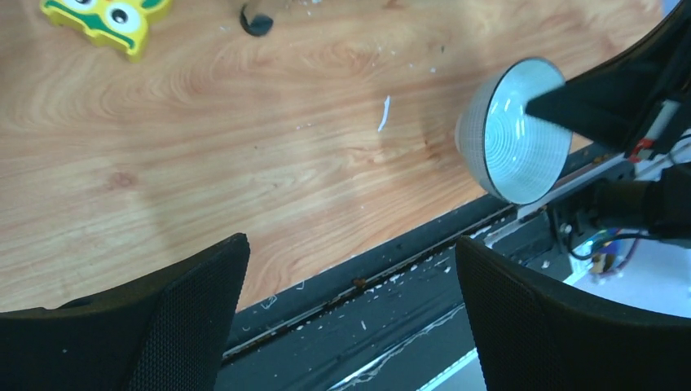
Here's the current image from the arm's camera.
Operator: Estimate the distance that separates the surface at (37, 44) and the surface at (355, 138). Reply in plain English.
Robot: Between the surface at (37, 44) and the surface at (355, 138), the distance is 21.4 centimetres.
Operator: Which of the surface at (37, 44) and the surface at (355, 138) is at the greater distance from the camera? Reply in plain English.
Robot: In this photo, of the surface at (37, 44) and the surface at (355, 138), the more distant one is the surface at (355, 138).
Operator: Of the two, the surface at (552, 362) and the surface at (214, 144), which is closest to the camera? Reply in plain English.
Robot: Measured from the camera, the closer of the surface at (552, 362) and the surface at (214, 144) is the surface at (552, 362).
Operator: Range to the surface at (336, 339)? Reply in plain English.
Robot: The surface at (336, 339) is at a depth of 29.9 centimetres.
